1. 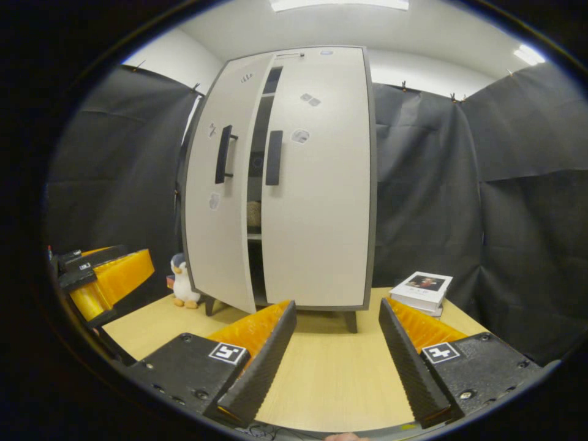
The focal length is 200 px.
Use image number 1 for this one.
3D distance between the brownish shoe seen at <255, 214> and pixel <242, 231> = 5.3 in
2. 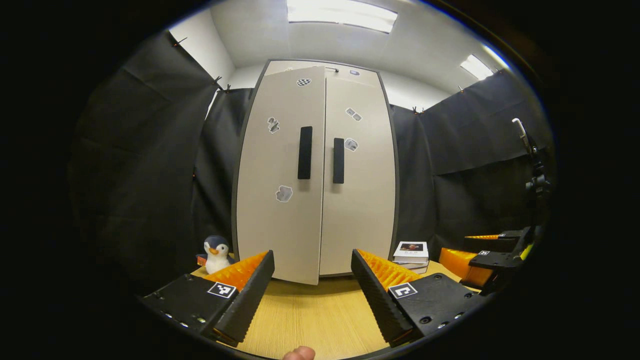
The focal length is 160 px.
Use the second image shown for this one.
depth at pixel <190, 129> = 26.8 in
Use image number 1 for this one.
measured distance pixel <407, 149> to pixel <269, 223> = 35.3 in
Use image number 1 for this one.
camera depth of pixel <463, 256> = 30.8 in
